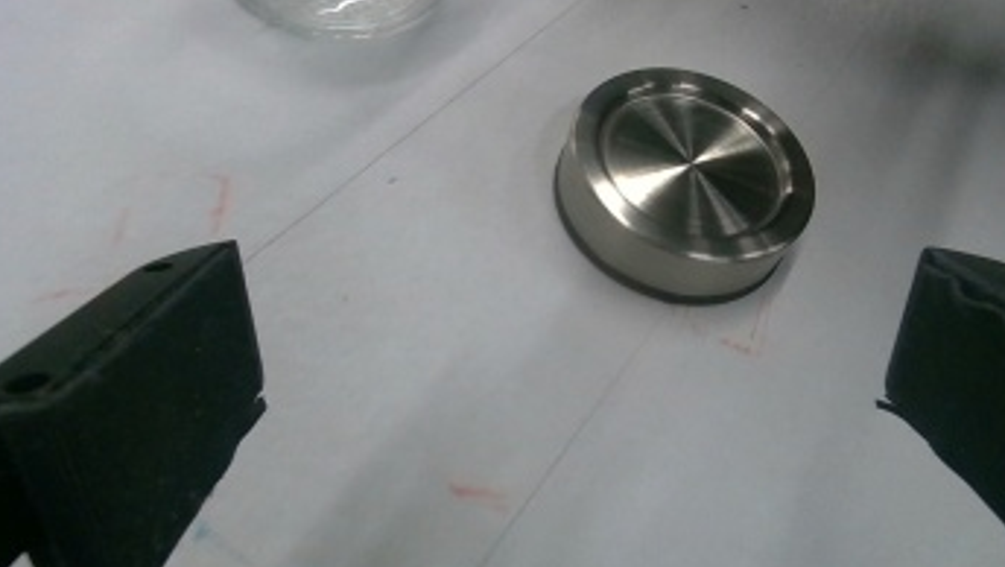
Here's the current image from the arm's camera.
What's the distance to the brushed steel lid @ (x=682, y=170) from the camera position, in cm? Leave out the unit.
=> 18
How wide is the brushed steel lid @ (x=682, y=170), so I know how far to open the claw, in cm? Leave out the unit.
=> 7
